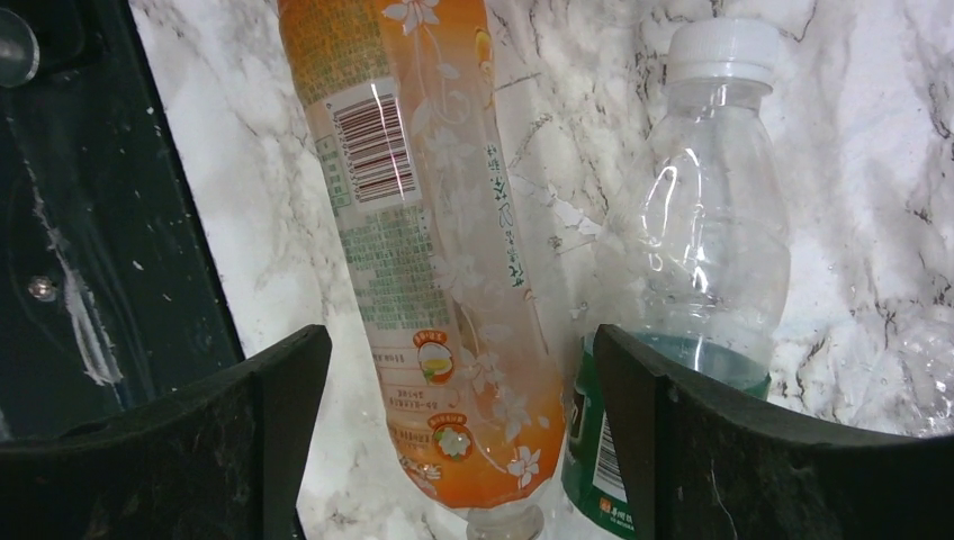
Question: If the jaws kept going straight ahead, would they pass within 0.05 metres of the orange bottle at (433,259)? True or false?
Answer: true

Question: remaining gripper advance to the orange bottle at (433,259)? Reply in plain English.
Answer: The along-axis distance from the fingertips to the orange bottle at (433,259) works out to 1.2 centimetres.

